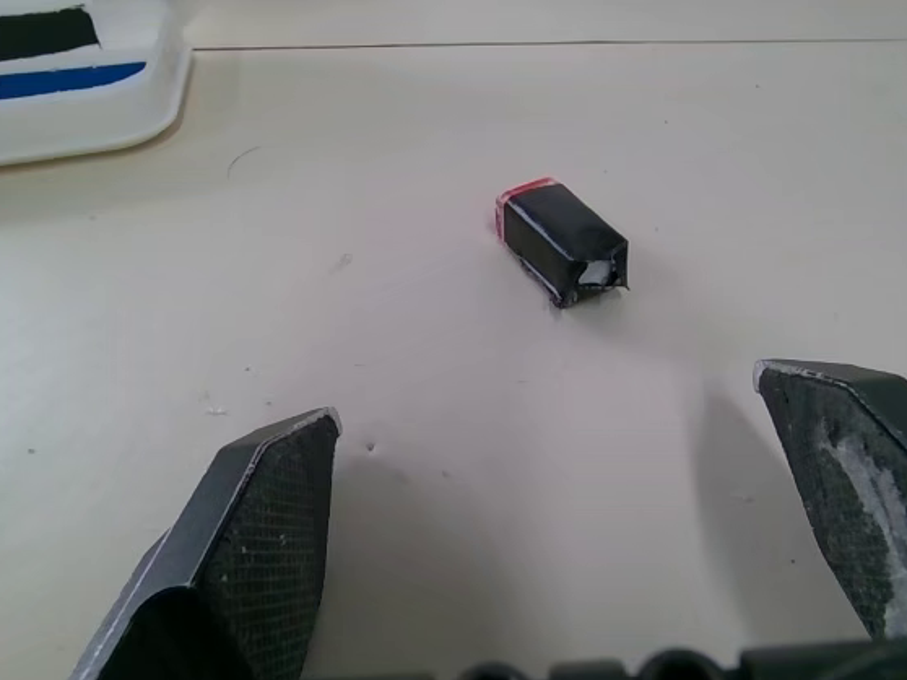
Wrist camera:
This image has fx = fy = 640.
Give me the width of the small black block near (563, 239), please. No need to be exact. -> 2 centimeters.
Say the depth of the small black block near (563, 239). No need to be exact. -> 12 centimeters.
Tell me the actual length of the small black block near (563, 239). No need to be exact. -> 3 centimeters.
